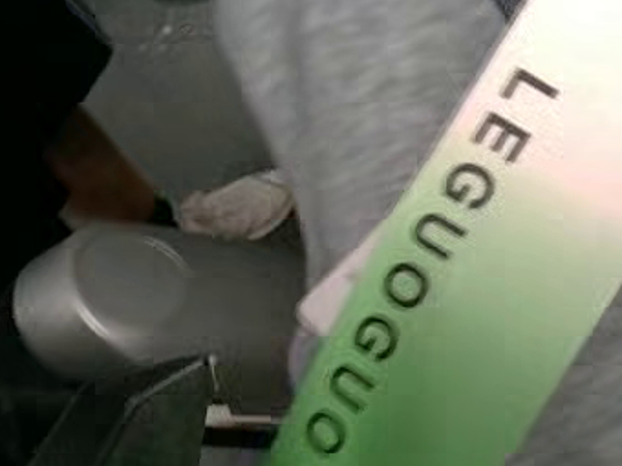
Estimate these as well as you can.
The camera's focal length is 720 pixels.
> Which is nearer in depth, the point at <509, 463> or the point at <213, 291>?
The point at <509, 463>
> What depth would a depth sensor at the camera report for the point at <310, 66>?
About 20 centimeters
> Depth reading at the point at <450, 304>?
About 14 centimeters
